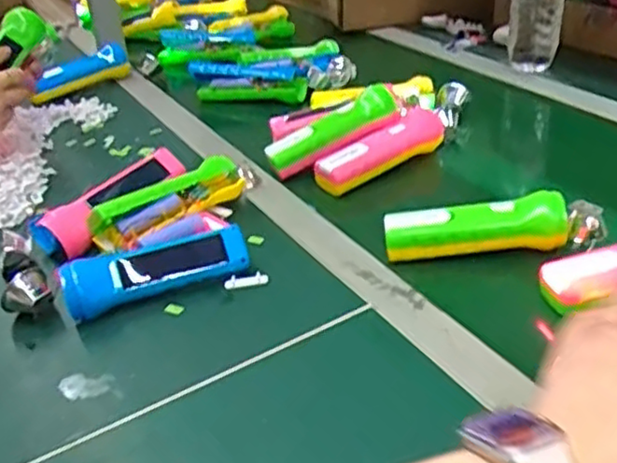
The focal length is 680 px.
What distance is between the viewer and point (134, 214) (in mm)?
646

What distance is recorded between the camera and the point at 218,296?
593 mm

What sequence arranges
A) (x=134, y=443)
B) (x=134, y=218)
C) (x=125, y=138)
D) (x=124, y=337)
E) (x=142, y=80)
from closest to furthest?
(x=134, y=443) < (x=124, y=337) < (x=134, y=218) < (x=125, y=138) < (x=142, y=80)

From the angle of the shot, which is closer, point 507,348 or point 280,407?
point 280,407

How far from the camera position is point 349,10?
1.095m

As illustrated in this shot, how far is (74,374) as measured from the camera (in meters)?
0.528

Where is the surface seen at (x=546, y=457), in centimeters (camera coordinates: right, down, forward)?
(10.8, 10.3, 31.0)

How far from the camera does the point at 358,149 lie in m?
0.717

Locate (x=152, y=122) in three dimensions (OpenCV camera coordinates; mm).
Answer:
(-197, -138, 871)

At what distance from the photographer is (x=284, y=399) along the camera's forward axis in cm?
49.0

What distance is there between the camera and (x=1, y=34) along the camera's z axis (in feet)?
2.531

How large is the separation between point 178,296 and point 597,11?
69.8cm

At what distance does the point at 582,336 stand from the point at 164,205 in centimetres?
40.7

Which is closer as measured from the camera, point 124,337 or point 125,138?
point 124,337

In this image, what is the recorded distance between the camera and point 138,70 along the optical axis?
1.010 metres

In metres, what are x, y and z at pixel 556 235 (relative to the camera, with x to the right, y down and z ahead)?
(0.214, 0.004, 0.585)

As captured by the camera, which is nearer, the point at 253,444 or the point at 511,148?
the point at 253,444

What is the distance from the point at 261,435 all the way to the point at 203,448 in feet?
0.131

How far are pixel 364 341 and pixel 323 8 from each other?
83.4 cm

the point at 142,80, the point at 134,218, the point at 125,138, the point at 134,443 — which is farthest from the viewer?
the point at 142,80

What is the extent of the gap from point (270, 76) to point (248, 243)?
0.359 metres

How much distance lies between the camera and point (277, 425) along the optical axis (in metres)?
0.477

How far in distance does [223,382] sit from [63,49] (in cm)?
86.2
